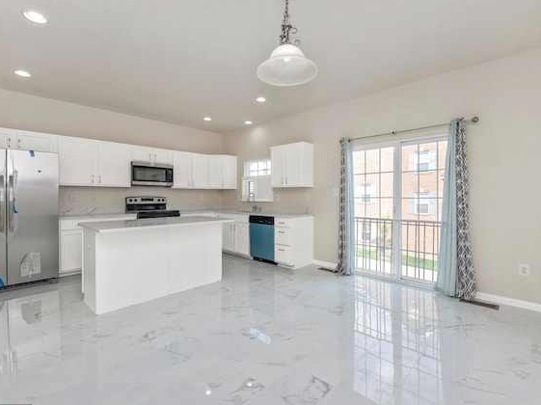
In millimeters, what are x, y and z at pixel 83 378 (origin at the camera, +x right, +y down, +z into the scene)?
(-1266, 1188, 1875)

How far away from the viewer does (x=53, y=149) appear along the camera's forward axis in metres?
4.19

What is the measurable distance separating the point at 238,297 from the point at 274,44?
9.51 feet

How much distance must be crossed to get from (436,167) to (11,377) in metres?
4.71

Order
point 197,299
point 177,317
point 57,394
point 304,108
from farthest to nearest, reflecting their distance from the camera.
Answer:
1. point 304,108
2. point 197,299
3. point 177,317
4. point 57,394

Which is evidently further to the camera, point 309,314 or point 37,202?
point 37,202

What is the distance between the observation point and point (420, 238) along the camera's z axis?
3.99 metres

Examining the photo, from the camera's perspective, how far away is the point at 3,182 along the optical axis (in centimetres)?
350

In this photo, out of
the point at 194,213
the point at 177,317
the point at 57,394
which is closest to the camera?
the point at 57,394

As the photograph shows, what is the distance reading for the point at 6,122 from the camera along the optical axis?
408 cm

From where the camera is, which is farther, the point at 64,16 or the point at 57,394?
the point at 64,16

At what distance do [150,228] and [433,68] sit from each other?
3.87 metres

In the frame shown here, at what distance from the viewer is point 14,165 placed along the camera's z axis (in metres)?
3.60

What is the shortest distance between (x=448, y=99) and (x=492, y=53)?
2.00ft

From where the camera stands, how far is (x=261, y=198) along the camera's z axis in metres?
5.99

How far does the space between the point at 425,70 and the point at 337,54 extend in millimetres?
1280

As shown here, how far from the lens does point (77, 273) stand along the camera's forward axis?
4346 mm

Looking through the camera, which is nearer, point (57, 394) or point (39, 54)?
point (57, 394)

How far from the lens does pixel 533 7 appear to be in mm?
2345

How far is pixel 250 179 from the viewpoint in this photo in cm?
621

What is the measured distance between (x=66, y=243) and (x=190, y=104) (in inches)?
115

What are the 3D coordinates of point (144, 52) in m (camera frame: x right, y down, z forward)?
(-1.38, -1.64, 2.98)

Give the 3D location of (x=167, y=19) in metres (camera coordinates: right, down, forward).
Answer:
(-0.93, -1.64, 2.45)
